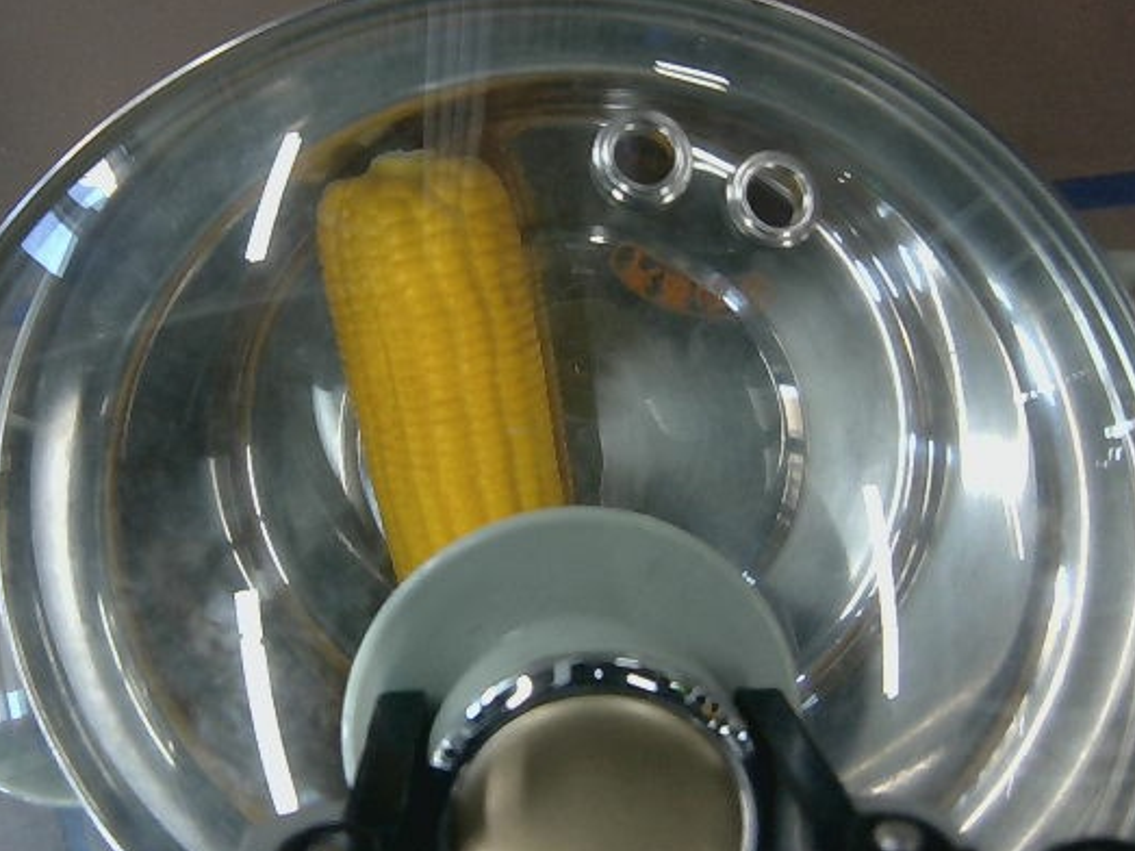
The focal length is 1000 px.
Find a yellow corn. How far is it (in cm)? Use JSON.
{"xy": [428, 276], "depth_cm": 23.5}
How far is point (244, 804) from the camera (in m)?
0.229
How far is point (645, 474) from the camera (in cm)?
28.5
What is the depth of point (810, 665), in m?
0.265
